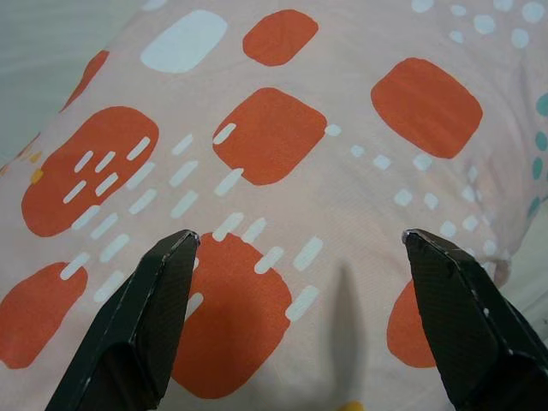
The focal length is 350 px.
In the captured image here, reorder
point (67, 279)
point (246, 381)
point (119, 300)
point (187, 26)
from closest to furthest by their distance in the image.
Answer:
point (119, 300), point (246, 381), point (67, 279), point (187, 26)

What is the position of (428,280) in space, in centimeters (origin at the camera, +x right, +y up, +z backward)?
(4.1, -2.0, -9.3)

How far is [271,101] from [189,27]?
0.088 m

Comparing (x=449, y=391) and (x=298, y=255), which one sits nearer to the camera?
(x=449, y=391)

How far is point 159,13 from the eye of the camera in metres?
0.247

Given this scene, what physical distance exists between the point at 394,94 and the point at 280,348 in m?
0.142

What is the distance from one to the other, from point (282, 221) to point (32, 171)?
0.165 meters

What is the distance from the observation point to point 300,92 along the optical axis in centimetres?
19.0

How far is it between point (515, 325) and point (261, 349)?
0.347 feet

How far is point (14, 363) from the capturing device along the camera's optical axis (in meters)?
0.164

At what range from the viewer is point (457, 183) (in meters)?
0.180

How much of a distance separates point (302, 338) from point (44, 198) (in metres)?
0.165

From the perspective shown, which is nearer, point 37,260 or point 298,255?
point 298,255

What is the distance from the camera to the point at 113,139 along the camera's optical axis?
0.656ft

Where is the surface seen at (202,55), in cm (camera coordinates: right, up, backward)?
(-4.6, 9.2, -21.2)

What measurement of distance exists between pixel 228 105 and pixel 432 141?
0.111 m

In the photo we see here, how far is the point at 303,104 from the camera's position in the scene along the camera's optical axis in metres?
0.187

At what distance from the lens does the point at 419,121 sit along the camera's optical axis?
184mm

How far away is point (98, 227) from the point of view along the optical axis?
179 millimetres

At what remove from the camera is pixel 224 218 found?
0.167 metres

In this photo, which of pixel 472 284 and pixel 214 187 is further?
pixel 214 187

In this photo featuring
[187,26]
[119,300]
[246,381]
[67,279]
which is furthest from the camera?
[187,26]

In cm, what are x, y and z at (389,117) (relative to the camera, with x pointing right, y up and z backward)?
(5.9, 4.6, -18.3)
